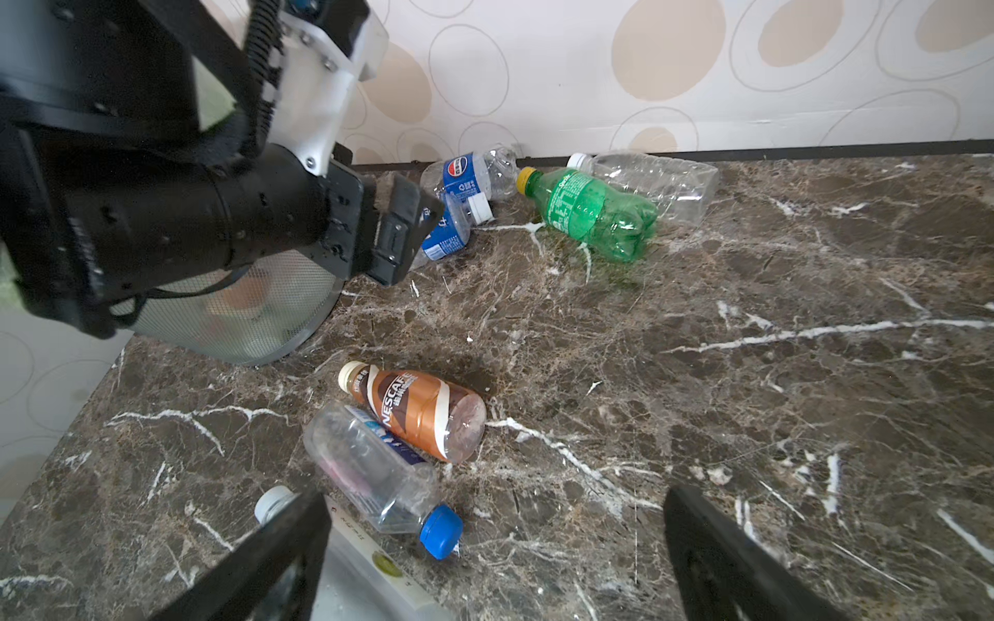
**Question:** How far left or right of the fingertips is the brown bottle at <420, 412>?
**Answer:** 60 mm to the left

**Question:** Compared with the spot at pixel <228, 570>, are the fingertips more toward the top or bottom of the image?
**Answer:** top

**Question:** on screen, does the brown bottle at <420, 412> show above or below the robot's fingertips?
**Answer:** above

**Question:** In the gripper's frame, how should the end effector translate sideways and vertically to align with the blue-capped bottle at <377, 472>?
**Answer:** 94 mm to the left / 151 mm down

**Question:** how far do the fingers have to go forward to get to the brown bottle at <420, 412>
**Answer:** about 158 mm

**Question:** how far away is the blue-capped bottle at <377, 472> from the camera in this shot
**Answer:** about 281 mm

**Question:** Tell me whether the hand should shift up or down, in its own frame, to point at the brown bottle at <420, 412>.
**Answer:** down

